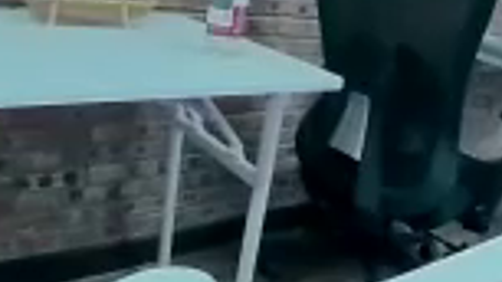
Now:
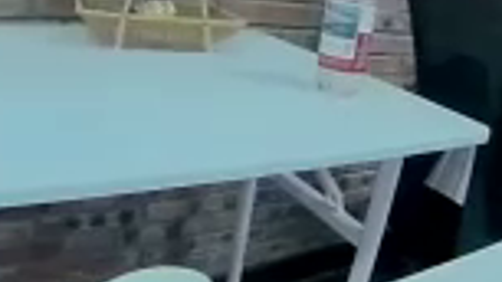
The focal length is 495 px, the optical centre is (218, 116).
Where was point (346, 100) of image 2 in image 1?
[232, 61]
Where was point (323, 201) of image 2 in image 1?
[228, 152]
